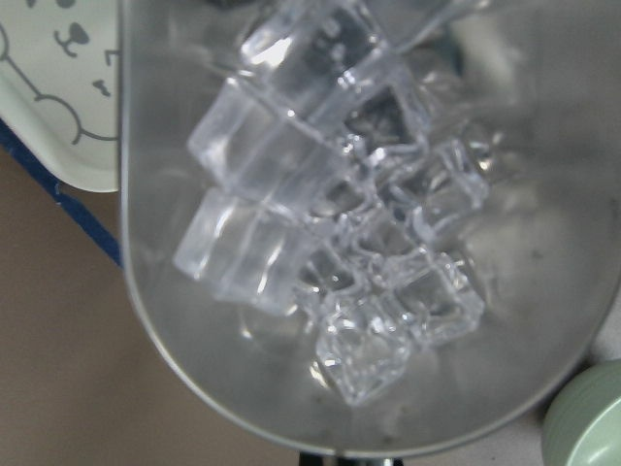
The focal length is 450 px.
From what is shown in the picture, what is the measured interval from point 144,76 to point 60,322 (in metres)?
0.17

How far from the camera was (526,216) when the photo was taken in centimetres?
18.3

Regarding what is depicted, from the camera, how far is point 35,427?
278 millimetres

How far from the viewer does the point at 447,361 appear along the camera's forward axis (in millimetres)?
159

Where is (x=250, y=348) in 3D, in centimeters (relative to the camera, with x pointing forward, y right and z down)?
(15.3, -2.1, 4.0)

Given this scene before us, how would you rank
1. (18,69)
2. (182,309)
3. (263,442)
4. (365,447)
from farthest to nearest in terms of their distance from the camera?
(263,442) > (18,69) > (182,309) > (365,447)

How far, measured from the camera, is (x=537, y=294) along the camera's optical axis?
0.18 meters

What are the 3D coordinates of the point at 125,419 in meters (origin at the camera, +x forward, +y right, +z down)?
(0.288, -0.119, 0.121)

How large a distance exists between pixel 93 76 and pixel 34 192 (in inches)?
2.75

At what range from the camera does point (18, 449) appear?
11.03 inches

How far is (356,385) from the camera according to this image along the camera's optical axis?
145 mm

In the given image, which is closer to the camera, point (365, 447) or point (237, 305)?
point (365, 447)

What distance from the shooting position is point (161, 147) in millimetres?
165

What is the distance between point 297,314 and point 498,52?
0.425ft

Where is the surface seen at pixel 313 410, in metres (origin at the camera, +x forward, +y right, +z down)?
(0.137, 0.001, 0.055)

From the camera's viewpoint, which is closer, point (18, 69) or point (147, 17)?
point (147, 17)

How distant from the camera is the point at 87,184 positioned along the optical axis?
0.23 m

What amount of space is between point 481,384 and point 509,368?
0.02 m

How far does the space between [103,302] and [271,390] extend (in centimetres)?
16.3

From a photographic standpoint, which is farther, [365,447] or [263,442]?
[263,442]

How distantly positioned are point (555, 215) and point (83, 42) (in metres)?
0.23

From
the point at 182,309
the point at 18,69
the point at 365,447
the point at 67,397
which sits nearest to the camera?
the point at 365,447

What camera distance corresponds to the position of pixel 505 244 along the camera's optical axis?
0.597ft
